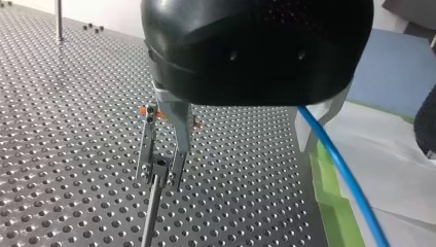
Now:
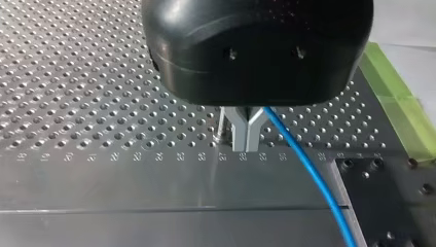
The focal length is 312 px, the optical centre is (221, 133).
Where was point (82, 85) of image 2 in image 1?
[30, 177]
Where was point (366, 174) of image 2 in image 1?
out of view
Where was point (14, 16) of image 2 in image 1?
[10, 98]
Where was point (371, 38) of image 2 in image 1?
[344, 193]
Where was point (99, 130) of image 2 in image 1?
[17, 228]
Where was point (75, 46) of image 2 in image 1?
[47, 137]
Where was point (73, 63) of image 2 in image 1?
[35, 153]
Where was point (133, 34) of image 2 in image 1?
[108, 137]
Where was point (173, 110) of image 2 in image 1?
[105, 224]
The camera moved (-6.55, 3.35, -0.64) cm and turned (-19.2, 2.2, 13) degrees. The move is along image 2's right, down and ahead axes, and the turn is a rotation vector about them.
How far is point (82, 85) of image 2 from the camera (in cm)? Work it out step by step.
Same point in image 1: (30, 177)
Lens distortion: small
Corrected for the turn = (30, 177) rotated by (19.2, -2.2, -13) degrees = (19, 116)
Shift in x = 19 - 82 = -63 px
Pixels from centre = 19 - 221 = -202 px
Depth = (focal length * move right - pixels from centre * move ahead) / shift = (312 * (-6.55) - (-202) * (-0.64)) / (-63) = (-2043.6 - 129.28) / (-63) = -2172.88 / (-63) = 34.5 cm
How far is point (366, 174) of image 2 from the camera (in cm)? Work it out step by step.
Same point in image 1: out of view, so can't triangulate
Estimated depth ~ 29.7 cm
